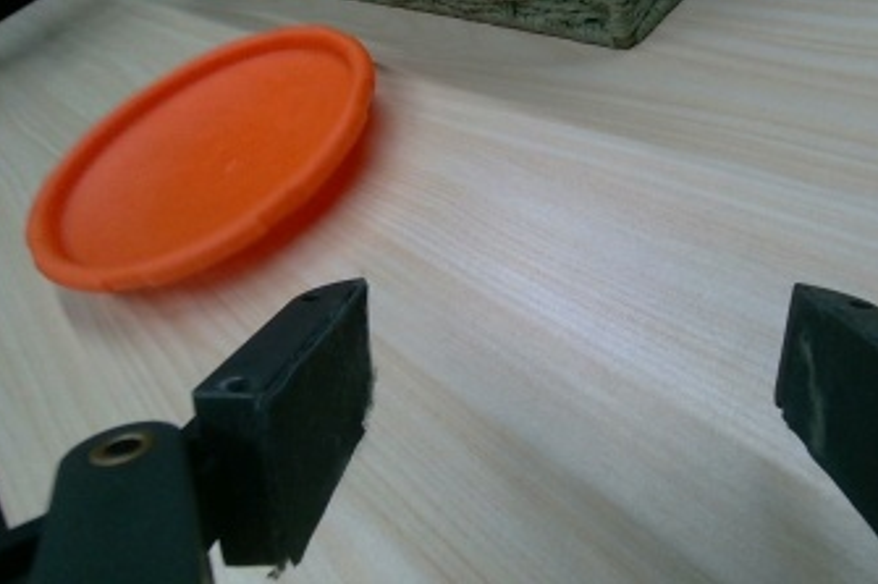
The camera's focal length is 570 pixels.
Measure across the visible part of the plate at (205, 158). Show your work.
Real span ≈ 14.0 cm
Edge pixels: (33, 252), (372, 82)
Span in pixels = √((372 − 33)² + (252 − 82)²) = 379 px
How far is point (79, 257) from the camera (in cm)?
21.3
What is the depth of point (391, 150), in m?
0.224
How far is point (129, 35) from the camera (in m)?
0.400
